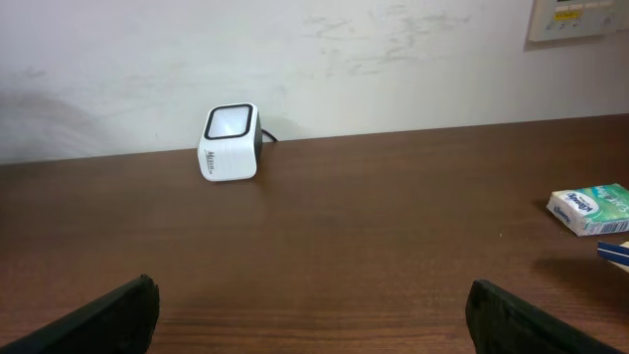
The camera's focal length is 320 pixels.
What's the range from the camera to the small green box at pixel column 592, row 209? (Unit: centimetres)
32.8
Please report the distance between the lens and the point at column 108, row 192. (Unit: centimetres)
52.5
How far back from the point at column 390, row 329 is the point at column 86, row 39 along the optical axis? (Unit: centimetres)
28.8
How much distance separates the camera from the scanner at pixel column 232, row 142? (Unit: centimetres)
49.1
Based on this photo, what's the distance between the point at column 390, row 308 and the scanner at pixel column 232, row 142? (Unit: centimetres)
32.9
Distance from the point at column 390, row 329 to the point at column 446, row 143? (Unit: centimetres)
38.0
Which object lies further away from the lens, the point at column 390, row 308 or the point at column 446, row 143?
point at column 446, row 143
